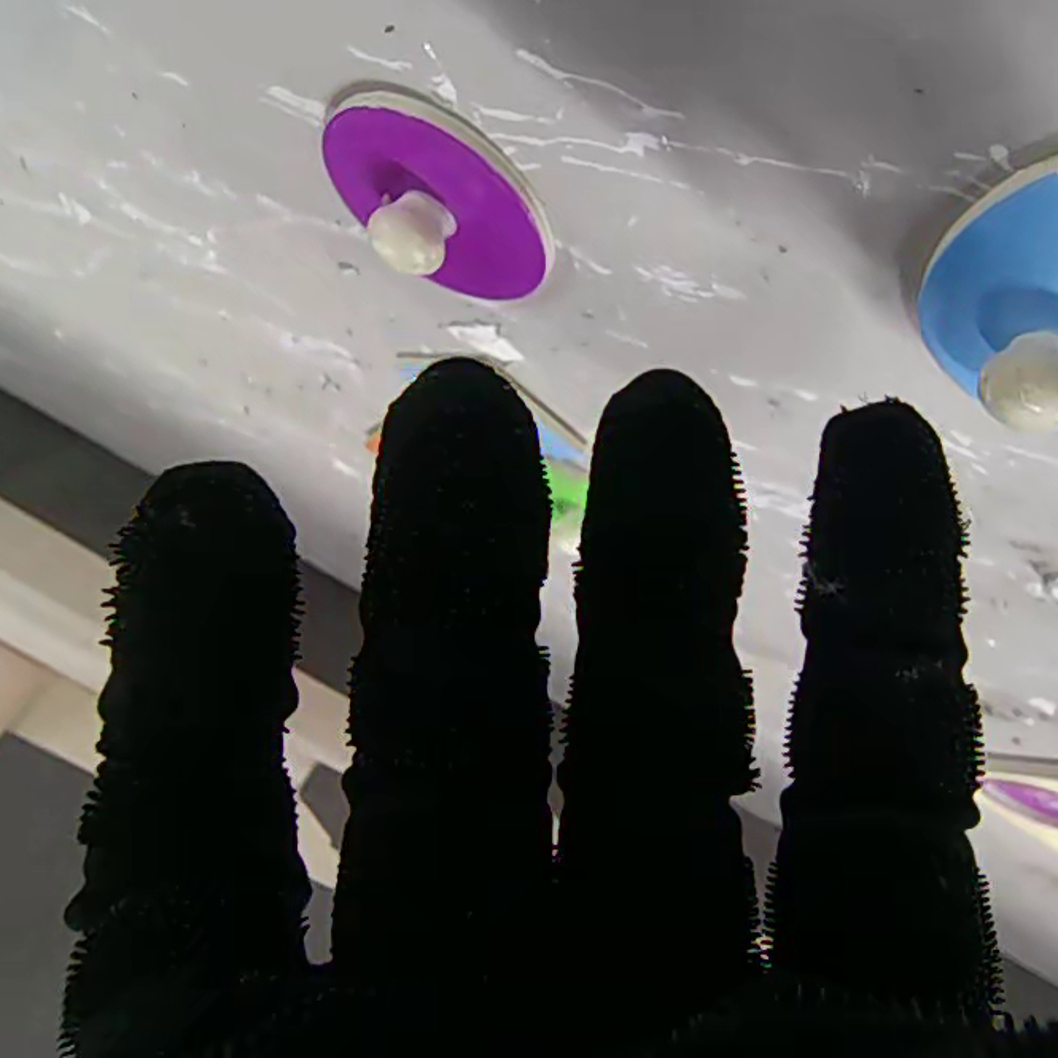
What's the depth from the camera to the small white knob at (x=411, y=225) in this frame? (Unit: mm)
146
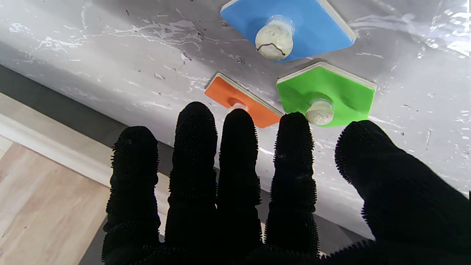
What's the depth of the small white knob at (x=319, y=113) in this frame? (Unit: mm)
103
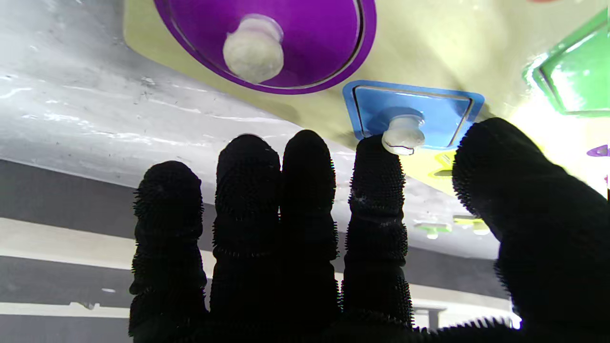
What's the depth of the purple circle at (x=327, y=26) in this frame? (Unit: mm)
59
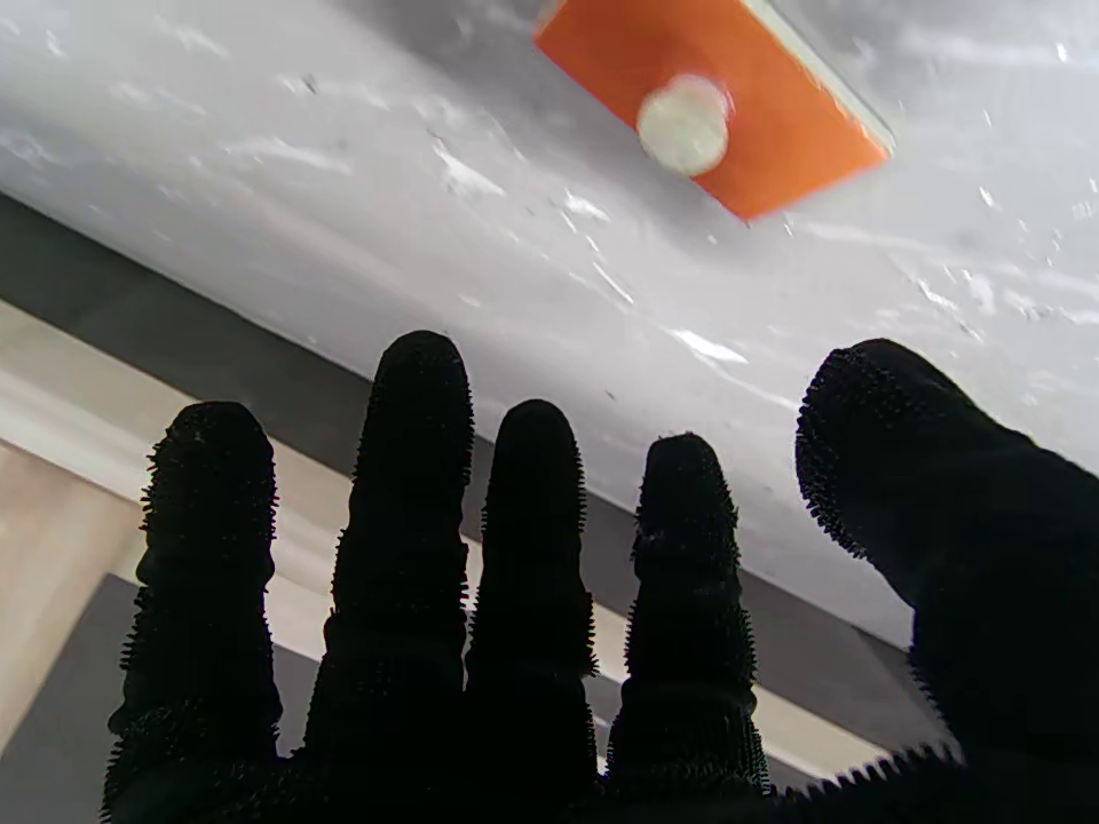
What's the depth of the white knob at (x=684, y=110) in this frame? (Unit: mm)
97
